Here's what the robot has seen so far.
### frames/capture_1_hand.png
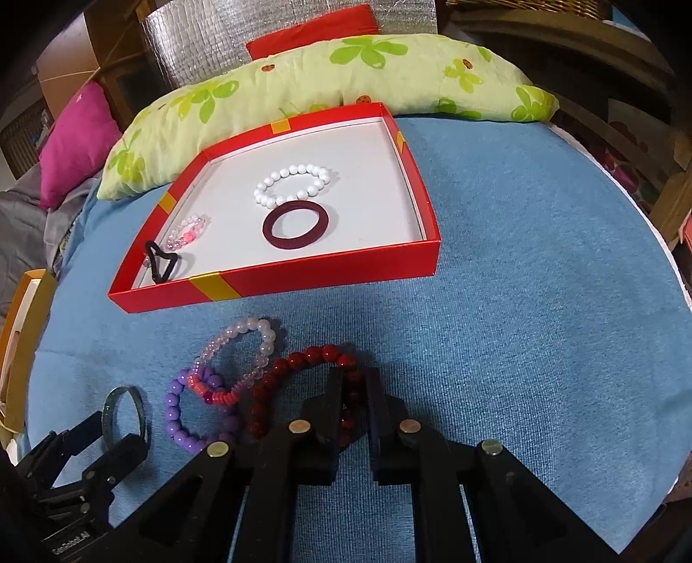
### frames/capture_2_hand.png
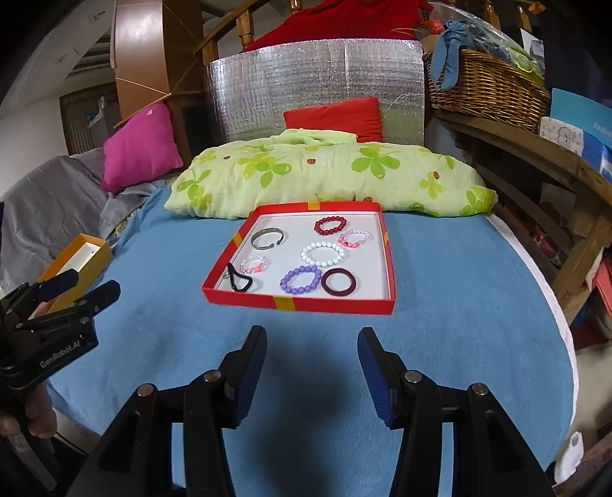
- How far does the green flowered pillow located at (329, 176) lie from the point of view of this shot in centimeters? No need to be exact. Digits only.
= 45
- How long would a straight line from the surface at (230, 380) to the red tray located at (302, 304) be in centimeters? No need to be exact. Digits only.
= 22
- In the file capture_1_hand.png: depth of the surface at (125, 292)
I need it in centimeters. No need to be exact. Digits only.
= 15
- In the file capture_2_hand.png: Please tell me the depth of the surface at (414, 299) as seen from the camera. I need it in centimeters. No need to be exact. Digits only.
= 30
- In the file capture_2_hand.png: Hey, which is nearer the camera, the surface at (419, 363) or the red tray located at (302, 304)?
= surface at (419, 363)
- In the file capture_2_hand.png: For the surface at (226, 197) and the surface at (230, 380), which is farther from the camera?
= surface at (226, 197)
